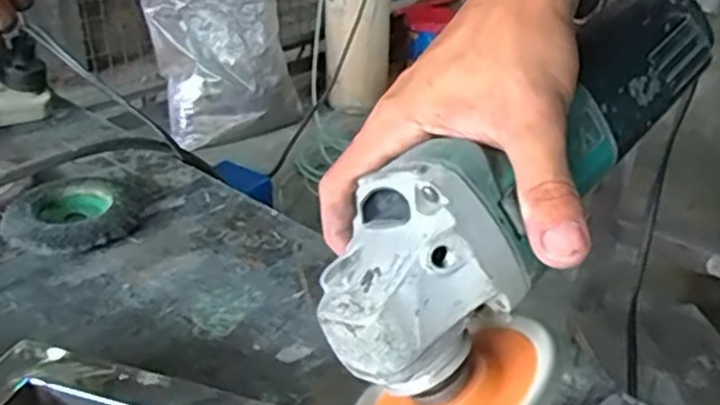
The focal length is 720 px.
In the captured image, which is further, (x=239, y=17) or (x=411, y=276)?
(x=239, y=17)

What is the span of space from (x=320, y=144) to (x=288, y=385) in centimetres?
184.9

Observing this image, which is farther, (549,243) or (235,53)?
(235,53)

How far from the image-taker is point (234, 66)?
226.7 centimetres

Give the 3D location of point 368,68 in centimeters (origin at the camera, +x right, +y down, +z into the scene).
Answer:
(2.8, -45.9, 246.3)

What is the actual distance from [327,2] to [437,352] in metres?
2.187

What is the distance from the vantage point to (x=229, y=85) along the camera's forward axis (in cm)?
226.3

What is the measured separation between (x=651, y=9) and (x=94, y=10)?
2203mm

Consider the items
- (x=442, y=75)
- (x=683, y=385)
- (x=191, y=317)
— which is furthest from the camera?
(x=683, y=385)

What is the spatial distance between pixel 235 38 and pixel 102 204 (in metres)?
1.790

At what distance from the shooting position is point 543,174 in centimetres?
27.4

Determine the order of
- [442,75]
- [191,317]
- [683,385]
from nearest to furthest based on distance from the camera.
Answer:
[442,75]
[191,317]
[683,385]

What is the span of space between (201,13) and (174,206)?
1.782 m

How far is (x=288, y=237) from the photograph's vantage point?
509 millimetres

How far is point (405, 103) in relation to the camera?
309 mm

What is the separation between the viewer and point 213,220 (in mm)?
528

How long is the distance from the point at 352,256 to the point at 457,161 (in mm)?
60

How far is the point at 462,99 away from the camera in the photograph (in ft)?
0.967

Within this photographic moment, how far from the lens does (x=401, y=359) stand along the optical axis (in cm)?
26.7

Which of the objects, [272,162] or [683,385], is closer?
[683,385]

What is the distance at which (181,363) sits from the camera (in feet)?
1.286

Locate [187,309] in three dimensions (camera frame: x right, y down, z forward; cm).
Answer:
(-10.5, 6.5, 43.8)

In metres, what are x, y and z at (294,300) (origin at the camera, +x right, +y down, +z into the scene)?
(-0.041, 0.061, 0.448)
